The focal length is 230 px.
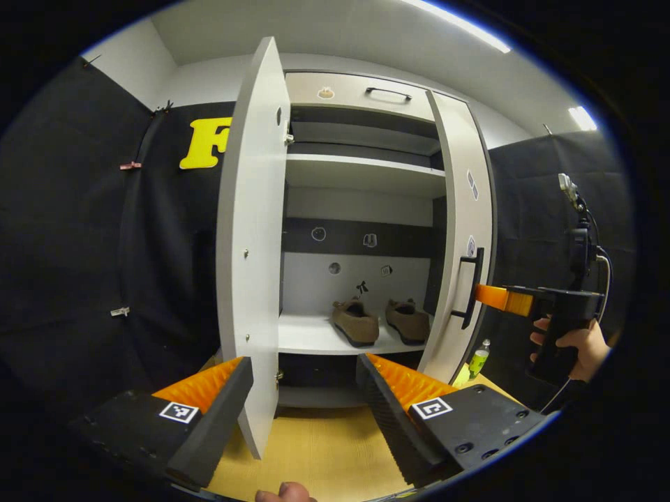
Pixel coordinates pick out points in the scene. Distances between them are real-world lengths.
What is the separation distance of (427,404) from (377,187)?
644 mm

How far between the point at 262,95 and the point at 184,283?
874mm

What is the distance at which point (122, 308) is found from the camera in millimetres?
576

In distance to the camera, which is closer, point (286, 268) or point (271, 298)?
point (271, 298)

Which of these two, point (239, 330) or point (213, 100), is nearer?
point (239, 330)

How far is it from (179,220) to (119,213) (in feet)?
0.946

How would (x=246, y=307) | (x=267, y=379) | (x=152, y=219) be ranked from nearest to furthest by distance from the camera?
(x=246, y=307), (x=267, y=379), (x=152, y=219)

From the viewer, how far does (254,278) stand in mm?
225

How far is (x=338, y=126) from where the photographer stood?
52.4cm

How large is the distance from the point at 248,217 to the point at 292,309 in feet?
1.809

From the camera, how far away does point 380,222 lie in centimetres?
71.0

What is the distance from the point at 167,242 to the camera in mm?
729

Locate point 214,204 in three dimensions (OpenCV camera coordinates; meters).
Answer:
(-0.476, -0.216, 0.783)

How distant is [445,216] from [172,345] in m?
1.261

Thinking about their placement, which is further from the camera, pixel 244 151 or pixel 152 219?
pixel 152 219

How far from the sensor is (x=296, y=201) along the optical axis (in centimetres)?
66.7

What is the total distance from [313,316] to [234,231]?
1.737 ft

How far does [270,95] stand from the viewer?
0.698ft

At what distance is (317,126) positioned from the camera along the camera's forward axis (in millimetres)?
528

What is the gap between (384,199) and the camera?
0.707 m

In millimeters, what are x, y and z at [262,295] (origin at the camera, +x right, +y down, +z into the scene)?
(-91, 65, 269)

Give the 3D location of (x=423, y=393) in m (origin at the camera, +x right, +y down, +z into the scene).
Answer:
(0.049, 0.081, 0.085)

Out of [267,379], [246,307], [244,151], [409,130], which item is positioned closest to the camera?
[244,151]
